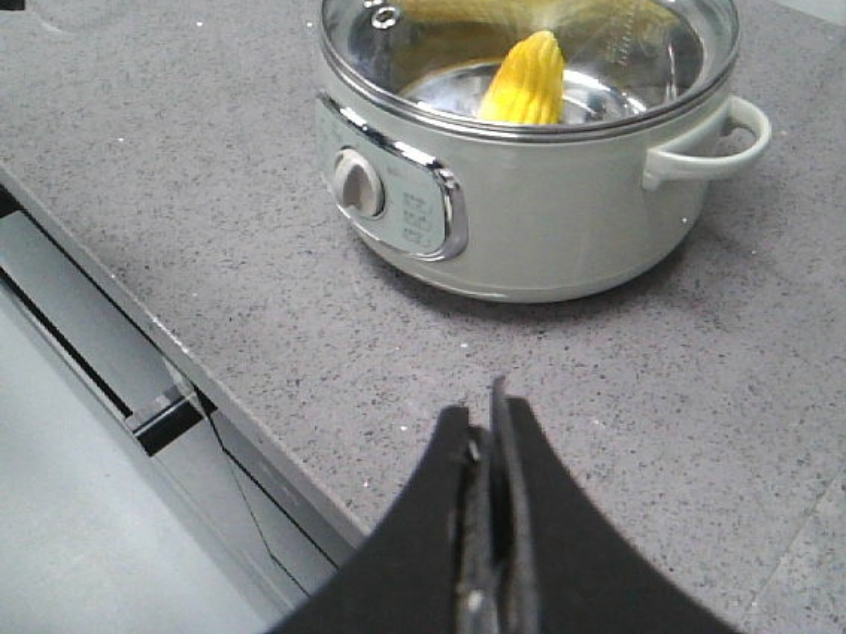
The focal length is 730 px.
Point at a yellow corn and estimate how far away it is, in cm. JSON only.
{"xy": [525, 93], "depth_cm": 44.5}
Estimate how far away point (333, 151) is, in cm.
40.5
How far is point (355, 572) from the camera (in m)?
0.071
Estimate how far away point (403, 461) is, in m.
0.372
